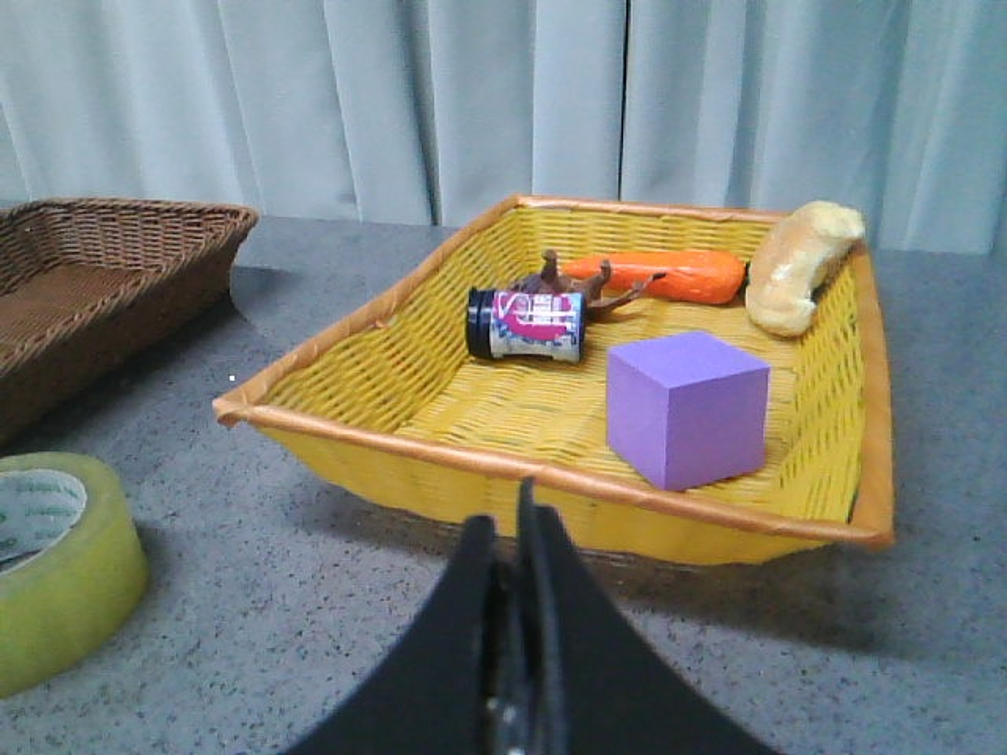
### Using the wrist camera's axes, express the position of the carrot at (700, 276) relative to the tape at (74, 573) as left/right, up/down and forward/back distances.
0.330 m right, 0.152 m up, 0.269 m forward

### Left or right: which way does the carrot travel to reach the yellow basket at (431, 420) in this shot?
Left

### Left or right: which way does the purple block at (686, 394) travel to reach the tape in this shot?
Left

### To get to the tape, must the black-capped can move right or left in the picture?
Left

